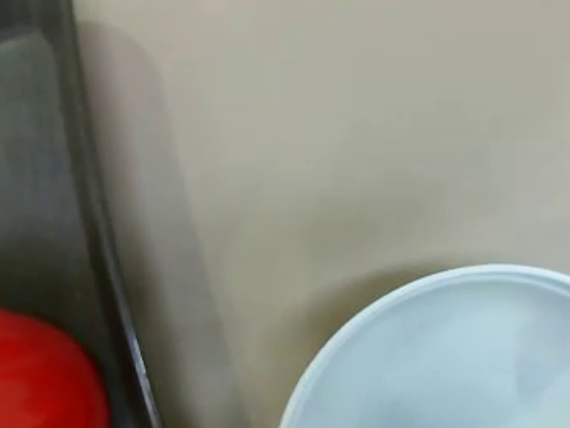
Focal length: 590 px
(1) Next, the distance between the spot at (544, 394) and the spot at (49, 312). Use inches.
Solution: Roughly 5.8 inches.
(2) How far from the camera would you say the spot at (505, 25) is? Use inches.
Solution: Somewhere near 7.6 inches.
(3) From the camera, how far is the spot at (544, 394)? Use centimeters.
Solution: Its depth is about 15.6 centimeters.
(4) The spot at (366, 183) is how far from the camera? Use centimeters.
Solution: I'd estimate 18.2 centimeters.
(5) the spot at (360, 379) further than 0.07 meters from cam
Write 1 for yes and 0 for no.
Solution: 1
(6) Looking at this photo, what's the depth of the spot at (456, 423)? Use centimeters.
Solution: That's 15.9 centimeters.
